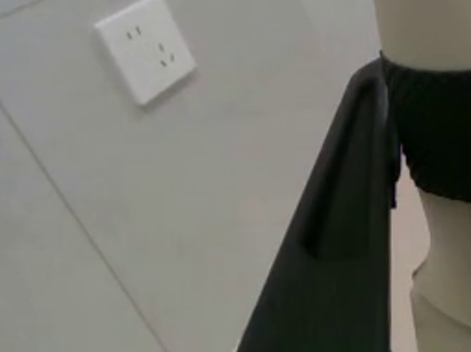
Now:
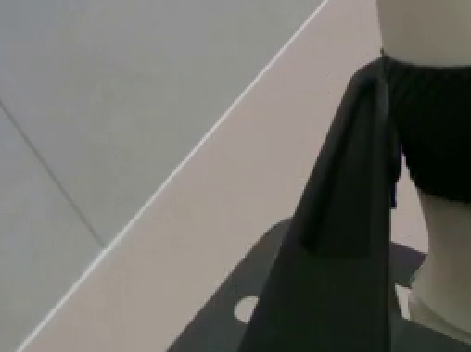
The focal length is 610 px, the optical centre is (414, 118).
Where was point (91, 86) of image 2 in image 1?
[187, 255]
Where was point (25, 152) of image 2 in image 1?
[136, 321]
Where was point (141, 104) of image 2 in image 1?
[226, 264]
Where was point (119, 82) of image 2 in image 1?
[208, 248]
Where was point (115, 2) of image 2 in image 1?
[204, 180]
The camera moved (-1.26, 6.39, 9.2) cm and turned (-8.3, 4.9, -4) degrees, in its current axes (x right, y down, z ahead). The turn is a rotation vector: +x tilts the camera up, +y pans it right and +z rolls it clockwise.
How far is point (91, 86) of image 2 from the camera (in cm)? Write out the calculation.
Match in image 1: (187, 255)
Lens distortion: small
Without the rotation = (187, 255) rotated by (8.3, -4.9, 4) degrees = (125, 150)
Disparity in y = 150 - 86 = 64 px
Pixels from centre = 150 - 118 = 32 px
Depth = (focal length × move down - pixels from centre × move ahead) / disparity = (610 × 6.39 - 32 × 9.2) / 64 = (3897.9 - 294.4) / 64 = 3603.5 / 64 = 56.3 cm
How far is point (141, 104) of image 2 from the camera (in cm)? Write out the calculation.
Match in image 1: (226, 264)
Lens distortion: small
Without the rotation = (226, 264) rotated by (8.3, -4.9, 4) degrees = (165, 161)
Disparity in y = 161 - 104 = 57 px
Pixels from centre = 161 - 118 = 43 px
Depth = (focal length × move down - pixels from centre × move ahead) / disparity = (610 × 6.39 - 43 × 9.2) / 57 = (3897.9 - 395.6) / 57 = 3502.3 / 57 = 61.4 cm
